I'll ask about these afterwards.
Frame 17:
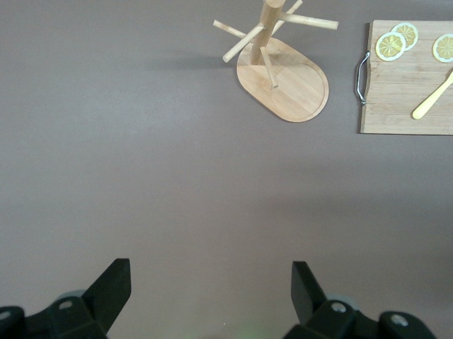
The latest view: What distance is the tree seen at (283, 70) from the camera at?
0.599 meters
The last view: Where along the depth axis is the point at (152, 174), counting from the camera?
0.645 meters
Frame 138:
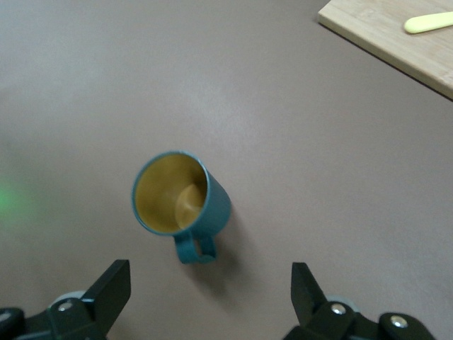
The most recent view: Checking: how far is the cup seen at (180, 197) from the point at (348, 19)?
0.328 meters
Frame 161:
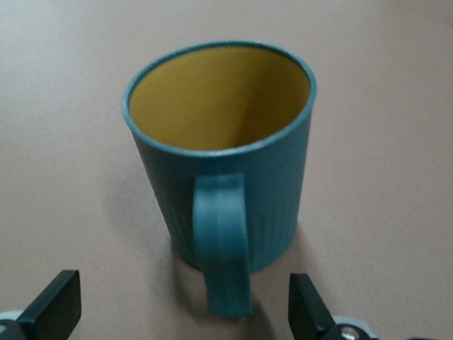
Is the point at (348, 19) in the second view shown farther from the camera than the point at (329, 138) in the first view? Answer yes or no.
No
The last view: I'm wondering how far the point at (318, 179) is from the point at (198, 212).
0.136 meters
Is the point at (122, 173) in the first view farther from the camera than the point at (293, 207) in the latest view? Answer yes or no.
Yes
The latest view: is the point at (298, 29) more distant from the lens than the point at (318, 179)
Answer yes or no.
Yes
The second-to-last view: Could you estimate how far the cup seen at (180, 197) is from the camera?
0.361 meters
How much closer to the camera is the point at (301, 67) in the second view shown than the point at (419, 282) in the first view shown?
0.300 meters
